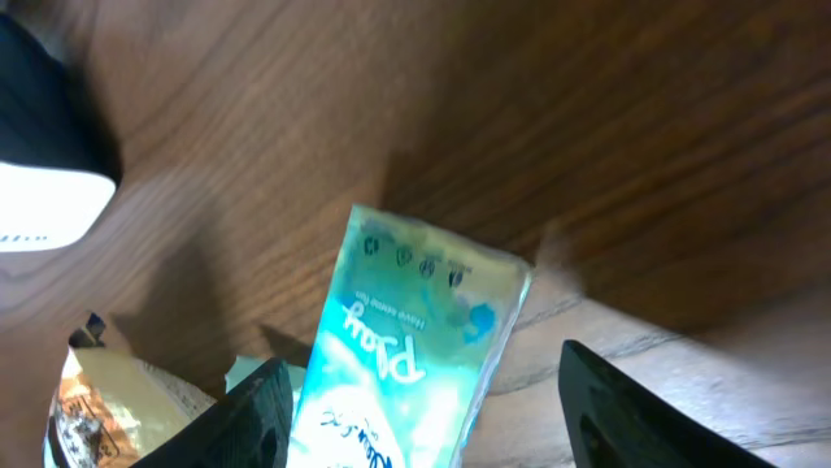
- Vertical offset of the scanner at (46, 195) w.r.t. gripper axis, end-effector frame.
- Up: 0.002 metres
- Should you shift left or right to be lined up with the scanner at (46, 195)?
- Left
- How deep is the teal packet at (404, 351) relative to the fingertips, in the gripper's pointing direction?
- About 0.012 metres
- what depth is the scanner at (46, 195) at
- About 0.205 metres
